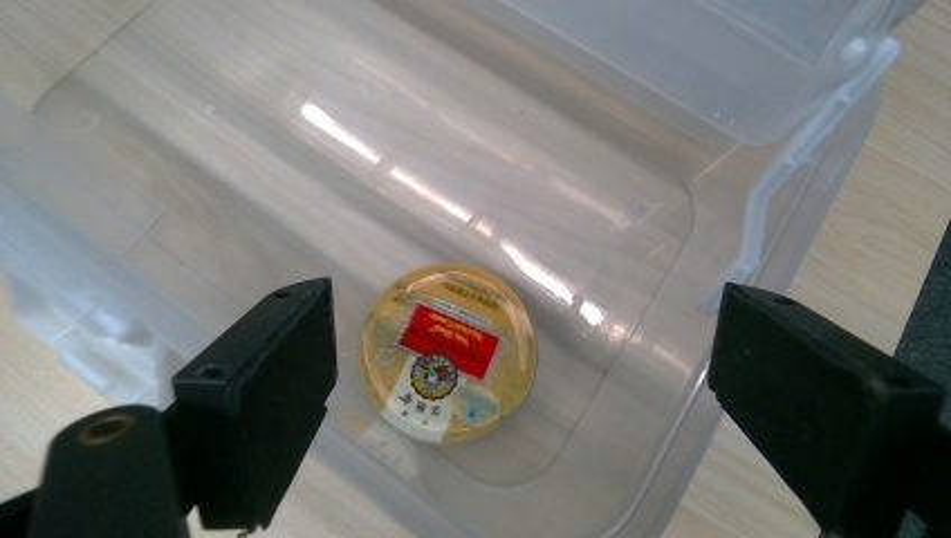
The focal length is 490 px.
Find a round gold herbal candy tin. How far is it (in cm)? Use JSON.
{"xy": [447, 339], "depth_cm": 18.9}
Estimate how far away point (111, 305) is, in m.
0.120
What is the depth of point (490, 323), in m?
0.190
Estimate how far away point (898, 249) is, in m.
0.241
